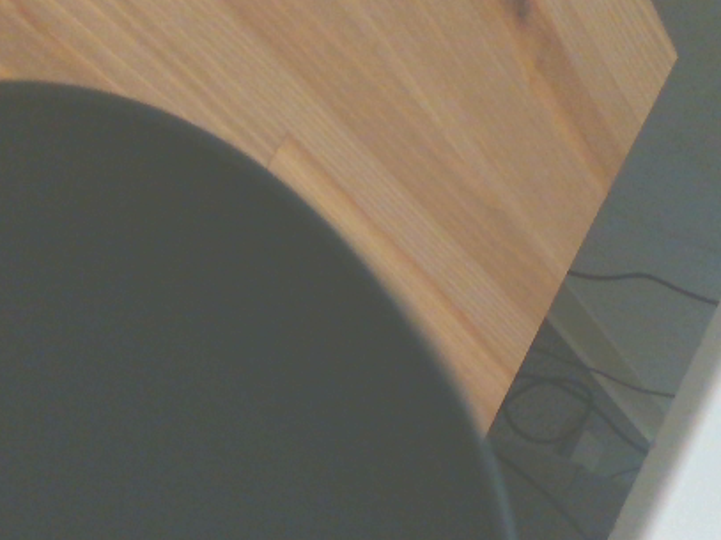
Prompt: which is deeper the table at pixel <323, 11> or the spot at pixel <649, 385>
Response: The spot at pixel <649, 385> is the more distant one.

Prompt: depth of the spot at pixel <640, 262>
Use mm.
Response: Around 1383 millimeters.

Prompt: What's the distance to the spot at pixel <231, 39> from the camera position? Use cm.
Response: I'd estimate 33.6 centimeters.

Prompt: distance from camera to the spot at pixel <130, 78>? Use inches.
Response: 12.3 inches from the camera.

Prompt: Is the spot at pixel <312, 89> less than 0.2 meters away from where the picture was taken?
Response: no

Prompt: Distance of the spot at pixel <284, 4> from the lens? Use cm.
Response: It's roughly 34.9 centimeters from the lens.

